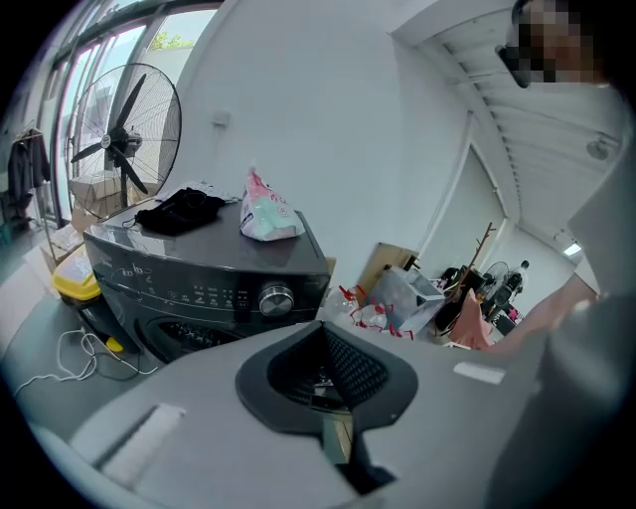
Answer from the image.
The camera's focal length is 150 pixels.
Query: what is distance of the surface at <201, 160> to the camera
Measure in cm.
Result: 65.2 cm.
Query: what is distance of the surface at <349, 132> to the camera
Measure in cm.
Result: 78.1 cm.
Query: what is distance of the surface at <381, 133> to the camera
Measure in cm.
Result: 81.9 cm.
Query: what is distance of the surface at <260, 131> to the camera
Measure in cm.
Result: 67.1 cm.
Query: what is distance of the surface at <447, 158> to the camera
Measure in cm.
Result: 103.2 cm.
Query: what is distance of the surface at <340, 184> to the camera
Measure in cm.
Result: 93.7 cm.
